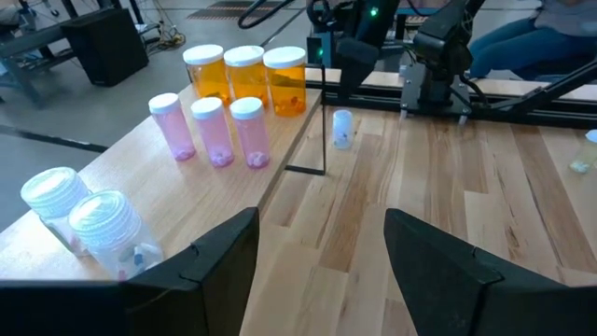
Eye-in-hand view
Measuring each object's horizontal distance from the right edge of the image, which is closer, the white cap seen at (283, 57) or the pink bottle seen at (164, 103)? the white cap
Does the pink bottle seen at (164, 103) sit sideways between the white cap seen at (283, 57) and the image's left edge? yes
